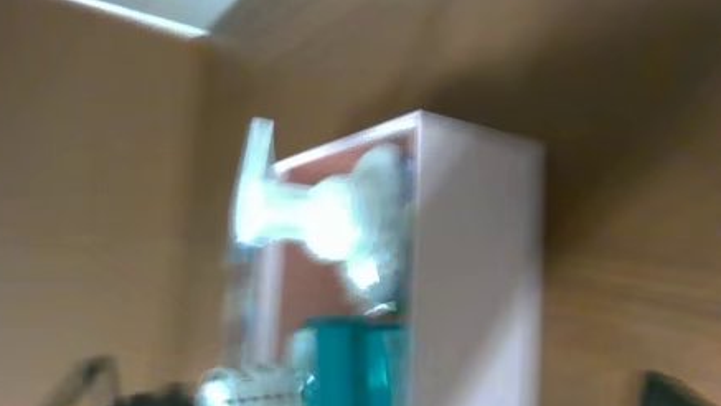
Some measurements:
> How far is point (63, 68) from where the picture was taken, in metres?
around 0.970m
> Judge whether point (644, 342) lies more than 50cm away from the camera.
no
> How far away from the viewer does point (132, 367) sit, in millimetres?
around 1001mm
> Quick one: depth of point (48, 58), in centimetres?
around 96.0cm
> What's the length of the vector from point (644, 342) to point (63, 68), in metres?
around 1.021m
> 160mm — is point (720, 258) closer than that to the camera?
no
